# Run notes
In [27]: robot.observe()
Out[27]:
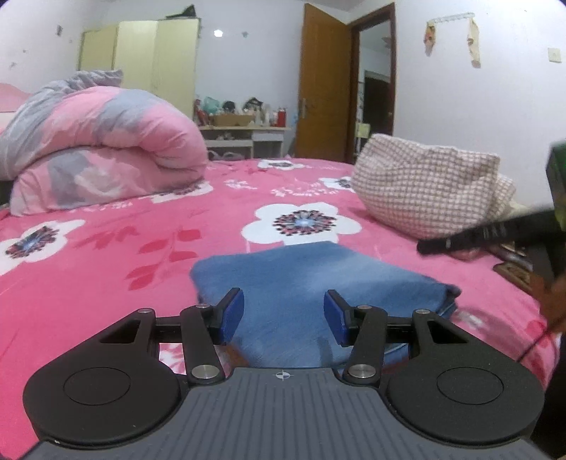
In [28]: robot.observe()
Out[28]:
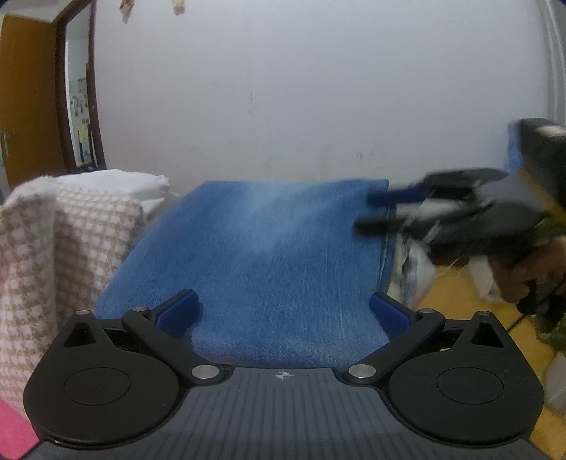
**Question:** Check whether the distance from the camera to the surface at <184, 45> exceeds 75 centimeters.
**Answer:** yes

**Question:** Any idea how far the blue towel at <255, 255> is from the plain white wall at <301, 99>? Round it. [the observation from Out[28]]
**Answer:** about 104 centimeters

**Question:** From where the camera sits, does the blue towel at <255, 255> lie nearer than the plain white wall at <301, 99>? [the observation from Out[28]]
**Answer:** yes

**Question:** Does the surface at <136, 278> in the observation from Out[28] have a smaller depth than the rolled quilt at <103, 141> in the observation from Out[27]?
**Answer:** yes

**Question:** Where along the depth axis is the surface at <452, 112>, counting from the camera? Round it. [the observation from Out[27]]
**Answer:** about 140 centimeters

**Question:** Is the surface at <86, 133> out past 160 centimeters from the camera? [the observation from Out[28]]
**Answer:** yes

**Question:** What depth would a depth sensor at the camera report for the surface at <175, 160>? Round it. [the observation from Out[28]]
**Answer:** about 137 centimeters

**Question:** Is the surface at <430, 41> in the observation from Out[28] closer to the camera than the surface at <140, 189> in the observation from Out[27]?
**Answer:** no

